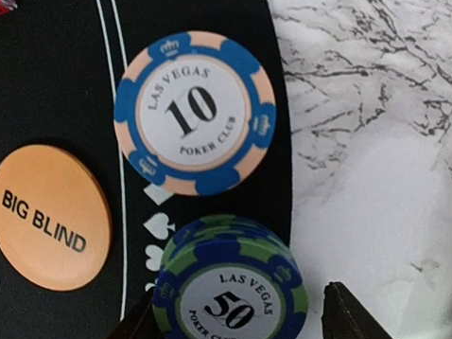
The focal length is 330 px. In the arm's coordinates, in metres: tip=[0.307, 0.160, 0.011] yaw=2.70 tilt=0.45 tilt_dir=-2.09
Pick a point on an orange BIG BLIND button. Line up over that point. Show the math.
Orange BIG BLIND button: at (48, 208)
Spot straight below the gripper: (247, 303)
Offset right in the picture ~ -0.063 m
Offset up in the picture ~ 0.030 m
Picture right, in the arm's axes = (cos(yaw), sin(yaw)) = (cos(2.70), sin(2.70)) = (-0.904, 0.427)
Picture up, in the arm's axes = (-sin(yaw), cos(yaw)) = (-0.427, -0.904)
Move = offset right * picture right + offset up * picture up = -0.063 * (-0.904, 0.427) + 0.030 * (-0.427, -0.904) = (0.044, -0.054) m
New position = tip + move = (0.307, 0.160) + (0.044, -0.054) = (0.351, 0.106) m
Length of the move = sqrt(0.044**2 + (-0.054)**2) = 0.070 m
Already lined up (within 0.02 m)? 0.070 >= 0.02, so no
